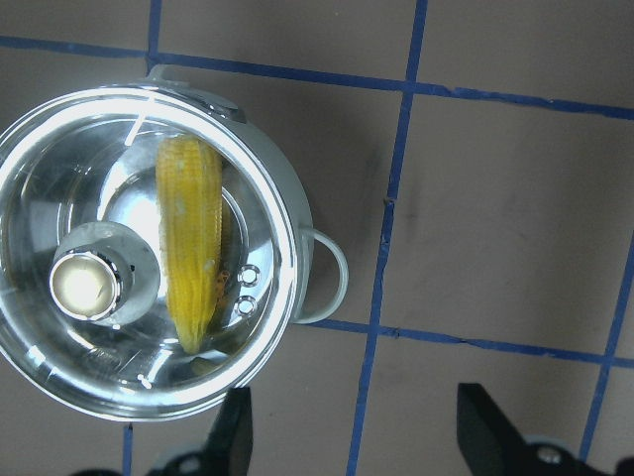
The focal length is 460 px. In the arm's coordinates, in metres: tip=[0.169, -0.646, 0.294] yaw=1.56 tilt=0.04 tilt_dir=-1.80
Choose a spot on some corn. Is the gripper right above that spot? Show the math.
Corn: at (188, 164)
Where the gripper would land: (343, 265)
Error right in the picture ≈ -0.116 m
Error up in the picture ≈ 0.096 m
Picture right, in the arm's axes = (cos(yaw), sin(yaw)) = (cos(1.56), sin(1.56)) = (0.011, 1.000)
Picture up, in the arm's axes = (-sin(yaw), cos(yaw)) = (-1.000, 0.011)
Move = error right × picture right + error up × picture up = -0.116 × (0.011, 1.000) + 0.096 × (-1.000, 0.011) = (-0.097, -0.115) m
New position = tip + move = (0.169, -0.646) + (-0.097, -0.115) = (0.072, -0.761) m
Distance to move = √((-0.097)² + (-0.115)²) = 0.150 m
Lined up (within 0.02 m)? 0.150 ≥ 0.02, so no
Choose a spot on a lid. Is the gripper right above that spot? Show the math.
Lid: at (95, 253)
Where the gripper would land: (343, 265)
Error right in the picture ≈ -0.152 m
Error up in the picture ≈ 0.039 m
Picture right, in the arm's axes = (cos(yaw), sin(yaw)) = (cos(1.56), sin(1.56)) = (0.011, 1.000)
Picture up, in the arm's axes = (-sin(yaw), cos(yaw)) = (-1.000, 0.011)
Move = error right × picture right + error up × picture up = -0.152 × (0.011, 1.000) + 0.039 × (-1.000, 0.011) = (-0.041, -0.152) m
New position = tip + move = (0.169, -0.646) + (-0.041, -0.152) = (0.128, -0.798) m
Distance to move = √((-0.041)² + (-0.152)²) = 0.157 m
Lined up (within 0.02 m)? 0.157 ≥ 0.02, so no
